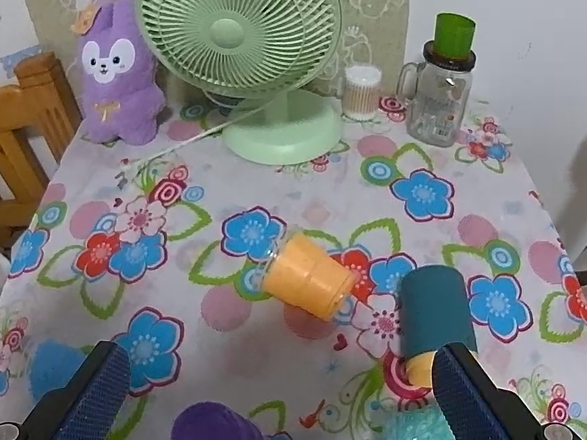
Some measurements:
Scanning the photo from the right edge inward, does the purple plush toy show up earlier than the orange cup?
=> no
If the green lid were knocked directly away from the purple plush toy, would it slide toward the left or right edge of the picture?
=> right
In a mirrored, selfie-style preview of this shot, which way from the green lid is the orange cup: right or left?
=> right
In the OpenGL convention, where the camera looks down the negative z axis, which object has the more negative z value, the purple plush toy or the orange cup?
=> the purple plush toy
